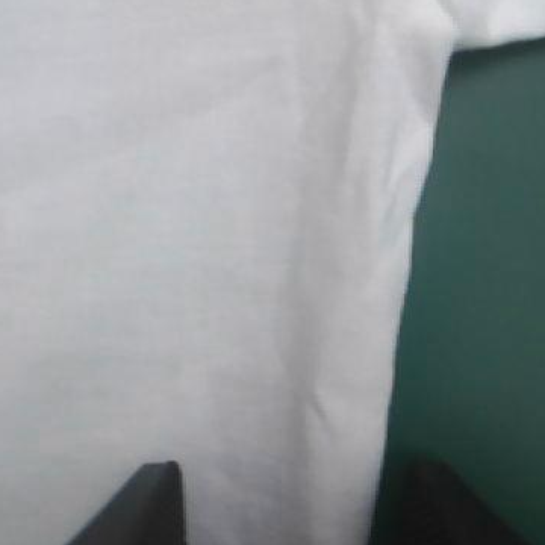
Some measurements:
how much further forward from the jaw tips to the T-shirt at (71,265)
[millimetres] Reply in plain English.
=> Measured along the approach axis, the fingertips are short of the T-shirt at (71,265) by 22 mm.
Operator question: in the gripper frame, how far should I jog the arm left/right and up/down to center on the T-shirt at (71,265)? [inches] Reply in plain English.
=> Aligning the claw with the T-shirt at (71,265) in the gripper's own frame takes 1.5 in to the left and 1.4 in up.
